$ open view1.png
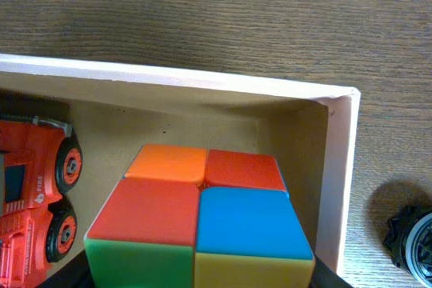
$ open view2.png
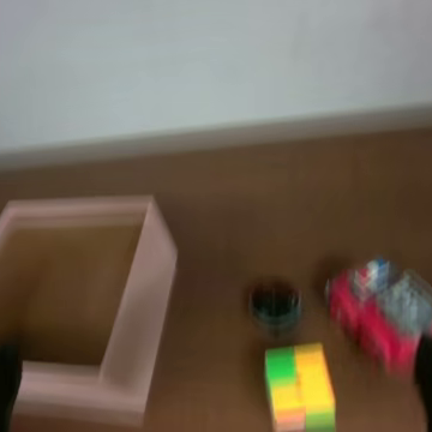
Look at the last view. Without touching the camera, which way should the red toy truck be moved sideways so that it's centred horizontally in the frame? left
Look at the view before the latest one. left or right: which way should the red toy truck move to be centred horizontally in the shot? right
